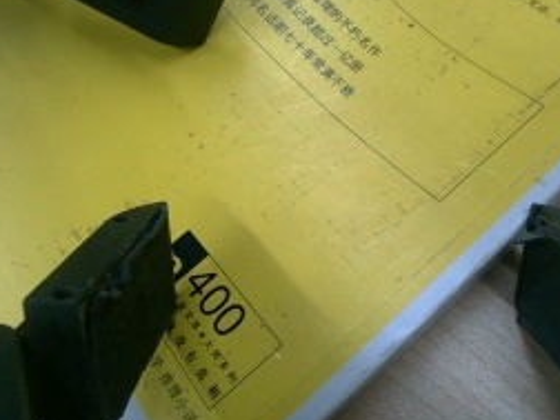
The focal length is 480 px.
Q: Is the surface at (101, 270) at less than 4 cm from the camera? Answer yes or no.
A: No.
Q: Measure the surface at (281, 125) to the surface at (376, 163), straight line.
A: Roughly 2.9 cm in a straight line.
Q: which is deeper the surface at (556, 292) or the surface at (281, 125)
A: The farther one is the surface at (281, 125).
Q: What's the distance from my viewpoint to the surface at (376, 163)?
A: Depth: 12.8 cm.
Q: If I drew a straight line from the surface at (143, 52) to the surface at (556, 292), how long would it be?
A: It comes to 13.6 cm.
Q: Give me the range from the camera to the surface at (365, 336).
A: 11.2 cm, roughly.
